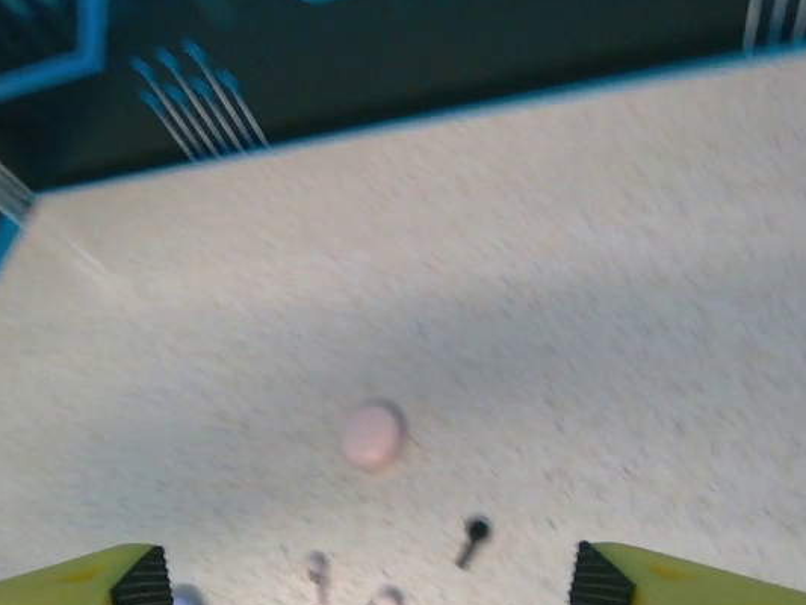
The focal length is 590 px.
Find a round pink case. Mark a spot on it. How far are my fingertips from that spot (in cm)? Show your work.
Where the fingertips would meet: at (369, 572), depth ≈ 9.3 cm
Round pink case: at (374, 434), depth ≈ 43.4 cm
Forward = object depth − fingertip depth = 43.4 − 9.3 = 34.1 cm
Right of the fingertips ≈ 0.9 cm
Down from the fingertips ≈ 2.6 cm
Distance = √(forward² + right² + down²) = √(34.1² + 0.9² + 2.6²) = 34.2 cm
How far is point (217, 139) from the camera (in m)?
0.735
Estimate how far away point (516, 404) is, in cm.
42.6
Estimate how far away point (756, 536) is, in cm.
33.3
